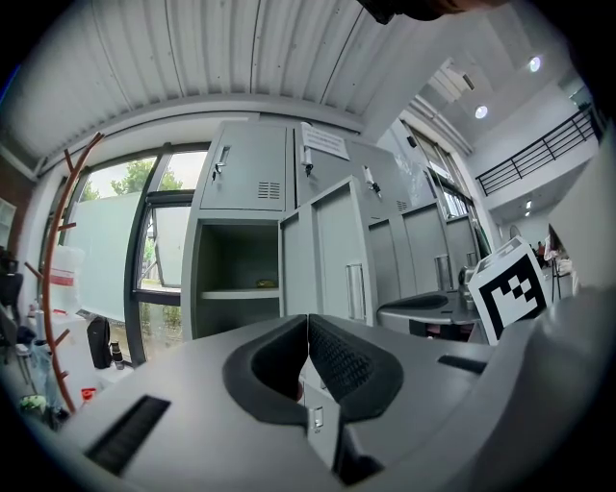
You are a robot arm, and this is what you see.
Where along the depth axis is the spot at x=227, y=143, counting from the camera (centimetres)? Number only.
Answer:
45.0
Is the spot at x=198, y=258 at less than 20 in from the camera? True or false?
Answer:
true
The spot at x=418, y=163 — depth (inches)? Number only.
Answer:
35.9
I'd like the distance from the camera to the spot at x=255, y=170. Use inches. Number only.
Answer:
17.7
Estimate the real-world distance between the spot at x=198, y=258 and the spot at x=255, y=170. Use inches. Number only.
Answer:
13.1
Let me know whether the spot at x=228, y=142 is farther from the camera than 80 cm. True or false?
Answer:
false
